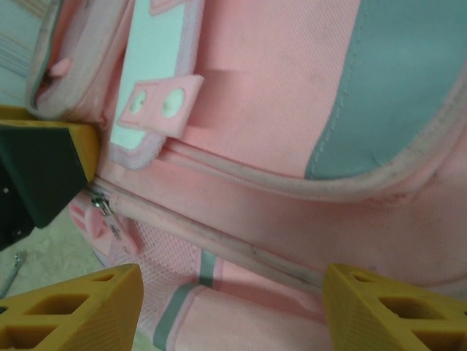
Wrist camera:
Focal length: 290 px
[request] What translation of the gripper, in its own frame, lands the fingertips on the dark block at (36, 172) (centimetres)?
[reply] Left 9.4 cm; up 1.6 cm; forward 5.0 cm.
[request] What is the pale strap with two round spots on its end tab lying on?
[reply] It is lying on the front of the pink bag.
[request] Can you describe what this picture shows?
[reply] A close-up of a pink bag with grey panels, seen between yellow gripper fingers, with a dark boxy object at the left edge.
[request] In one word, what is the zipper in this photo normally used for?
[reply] Closing
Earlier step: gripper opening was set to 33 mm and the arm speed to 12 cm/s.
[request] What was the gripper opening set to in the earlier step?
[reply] 33 mm
